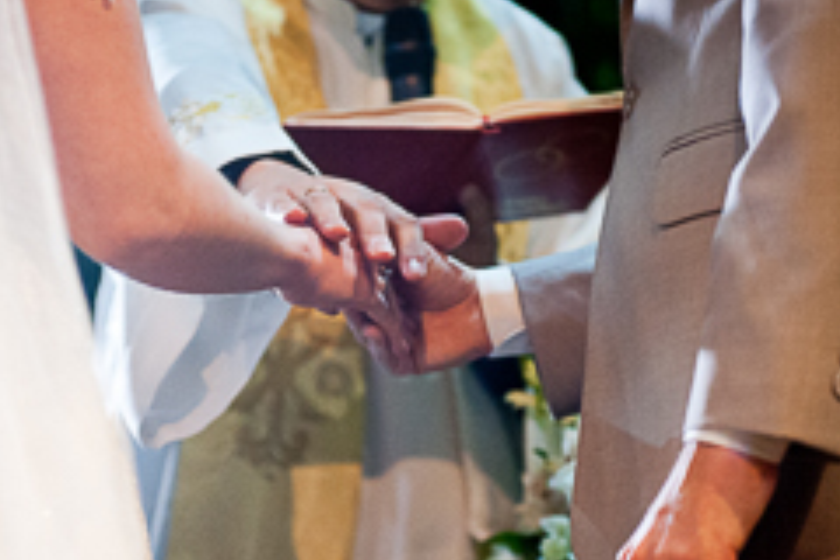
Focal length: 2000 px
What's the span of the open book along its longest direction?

0.34 m

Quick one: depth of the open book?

2.10 m

